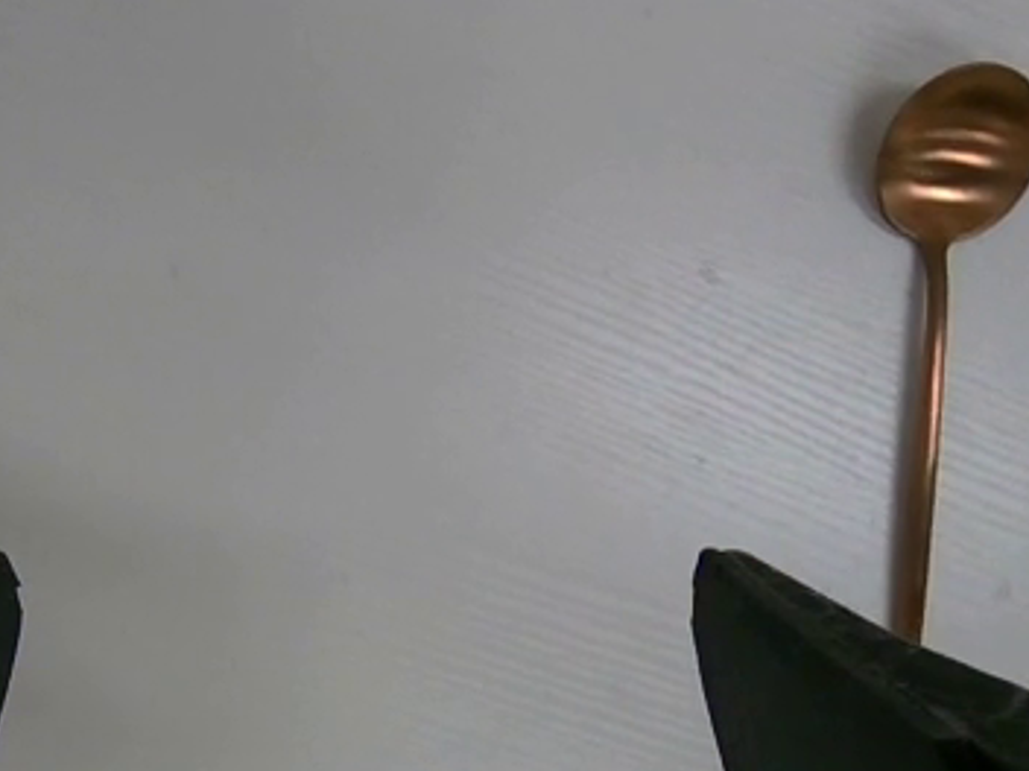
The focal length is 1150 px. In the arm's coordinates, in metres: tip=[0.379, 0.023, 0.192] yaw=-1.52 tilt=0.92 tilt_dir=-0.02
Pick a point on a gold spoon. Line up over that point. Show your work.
Gold spoon: at (963, 141)
Where the gripper would land: (320, 526)
Gap right in the picture ≈ 0.177 m
Gap up in the picture ≈ 0.104 m
Picture right, in the arm's axes = (cos(yaw), sin(yaw)) = (cos(-1.52), sin(-1.52)) = (0.051, -0.999)
Picture up, in the arm's axes = (-sin(yaw), cos(yaw)) = (0.999, 0.051)
Move = gap right * picture right + gap up * picture up = 0.177 * (0.051, -0.999) + 0.104 * (0.999, 0.051) = (0.113, -0.172) m
Goal = tip + move = (0.379, 0.023) + (0.113, -0.172) = (0.492, -0.149) m
Distance to move = sqrt(0.113^2 + (-0.172)^2) = 0.206 m
Lined up before the move (within 0.02 m)? 0.206 >= 0.02, so no
